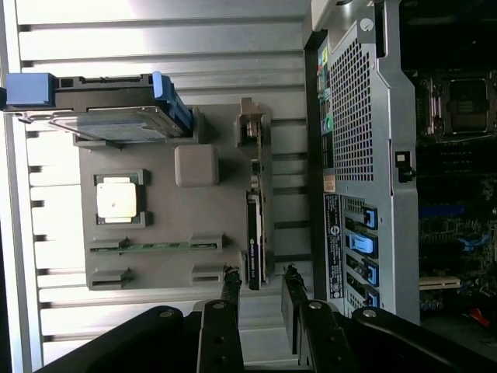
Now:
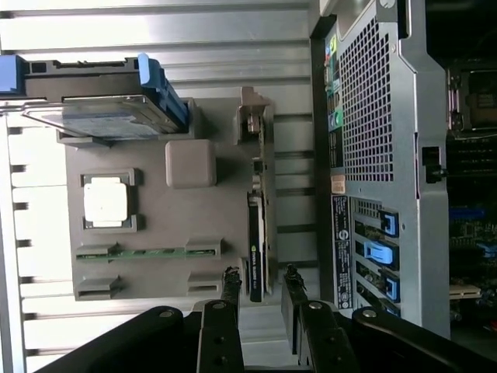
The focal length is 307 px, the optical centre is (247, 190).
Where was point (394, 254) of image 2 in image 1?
[374, 244]
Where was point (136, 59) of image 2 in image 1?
[150, 75]
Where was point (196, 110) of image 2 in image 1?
[200, 116]
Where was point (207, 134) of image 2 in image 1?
[210, 138]
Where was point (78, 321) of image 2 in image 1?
[90, 310]
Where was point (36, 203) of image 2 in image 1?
[51, 201]
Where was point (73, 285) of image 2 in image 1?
[86, 276]
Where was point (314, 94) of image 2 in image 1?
[308, 101]
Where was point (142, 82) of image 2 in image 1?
[156, 96]
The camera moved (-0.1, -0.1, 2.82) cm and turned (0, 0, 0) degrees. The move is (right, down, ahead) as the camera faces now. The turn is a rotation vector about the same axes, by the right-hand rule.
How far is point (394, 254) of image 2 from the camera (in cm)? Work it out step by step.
In image 1: (374, 244)
Lens distortion: small
Corrected for the turn = (374, 244) rotated by (0, 0, 0) degrees = (374, 244)
Disparity in x = 374 - 394 = -20 px
Pixels from centre = 374 - 247 = 127 px
Depth = (focal length × move right - pixels from centre × move ahead) / disparity = (307 × (-0.1) - 127 × 2.82) / (-20) = (-30.7 - 358.14) / (-20) = -388.84 / (-20) = 19.4 cm
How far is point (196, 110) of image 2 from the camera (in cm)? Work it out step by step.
In image 1: (200, 116)
Lens distortion: small
Corrected for the turn = (200, 116) rotated by (0, 0, 0) degrees = (200, 116)
Disparity in y = 116 - 110 = 6 px, too small to triangulate
Estimated depth ≈ 30.0 cm
